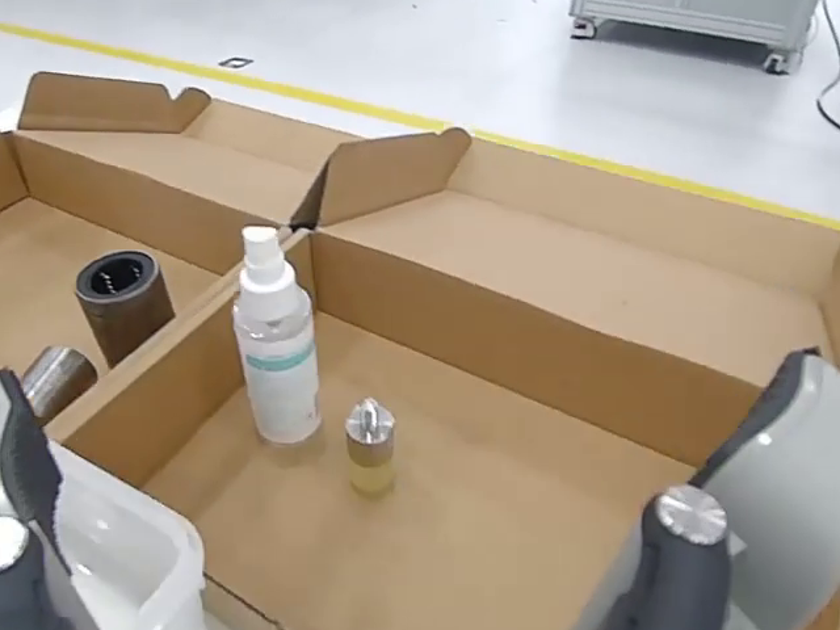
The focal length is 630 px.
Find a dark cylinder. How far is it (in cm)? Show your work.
Location: (125, 306)
Opposite edges: (87, 321), (164, 285)
Span in pixels = √((164 - 87)² + (321 - 285)²) = 85 px
Physical span ≈ 4.9 cm
Depth = focal length · physical span / span in pixels = 630 · 4.9 / 85 = 36.3 cm
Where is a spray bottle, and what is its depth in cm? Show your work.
Location: (274, 357)
Opposite edges: (236, 339), (313, 331)
Span in pixels = √((313 - 236)² + (339 - 331)²) = 77 px
Physical span ≈ 3.8 cm
Depth = focal length · physical span / span in pixels = 630 · 3.8 / 77 = 31.1 cm
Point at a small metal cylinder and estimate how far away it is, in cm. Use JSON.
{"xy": [58, 378], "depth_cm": 35.4}
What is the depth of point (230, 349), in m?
0.378
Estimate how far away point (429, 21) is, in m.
2.762
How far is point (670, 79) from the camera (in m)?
2.201
